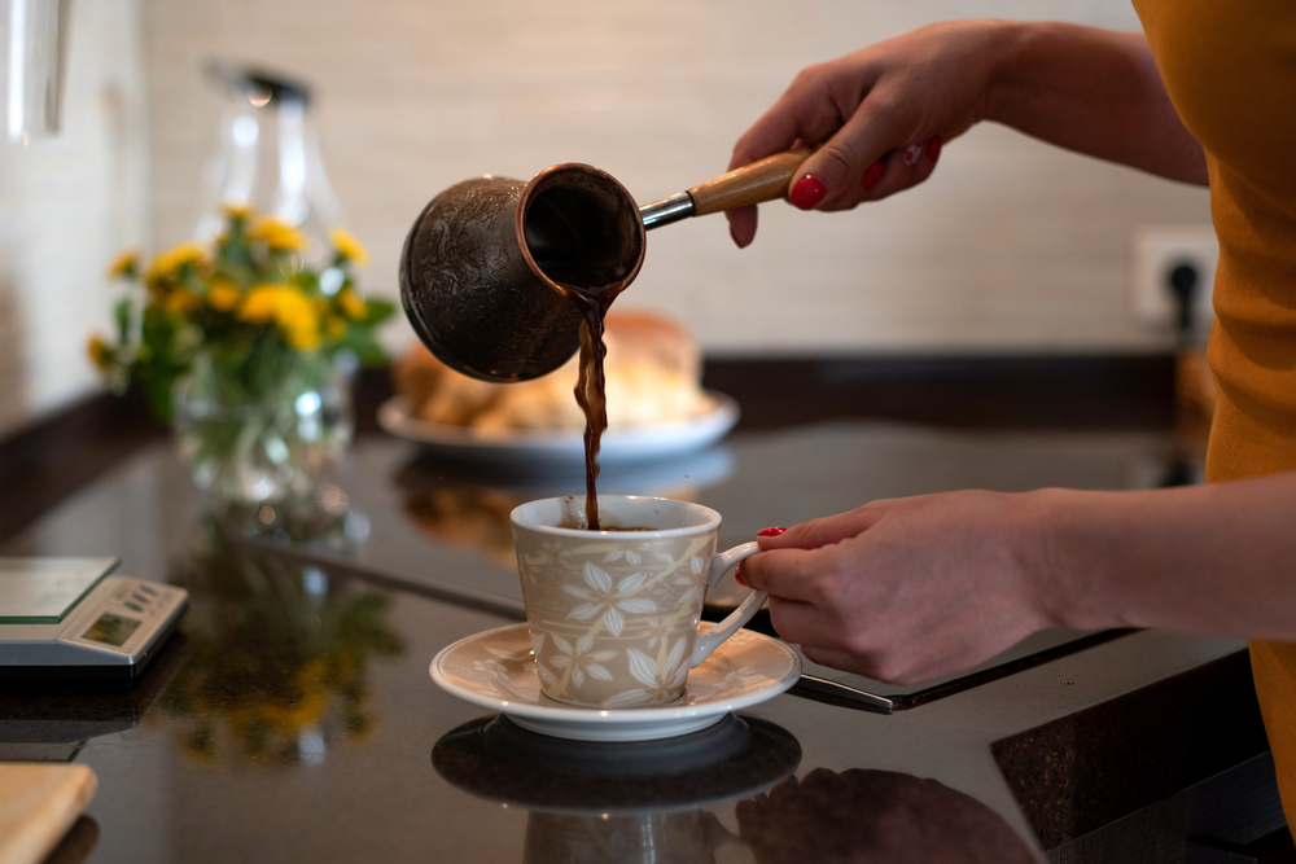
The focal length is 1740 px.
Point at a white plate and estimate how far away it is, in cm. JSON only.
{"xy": [563, 441], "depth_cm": 111.3}
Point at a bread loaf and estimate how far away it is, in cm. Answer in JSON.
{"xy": [551, 400], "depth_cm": 114.3}
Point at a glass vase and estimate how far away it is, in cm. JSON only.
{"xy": [262, 425], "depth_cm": 103.7}
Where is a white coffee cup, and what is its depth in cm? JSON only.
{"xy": [621, 596], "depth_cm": 65.5}
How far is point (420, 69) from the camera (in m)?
1.412
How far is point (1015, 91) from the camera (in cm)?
85.0
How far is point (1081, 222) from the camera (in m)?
1.432
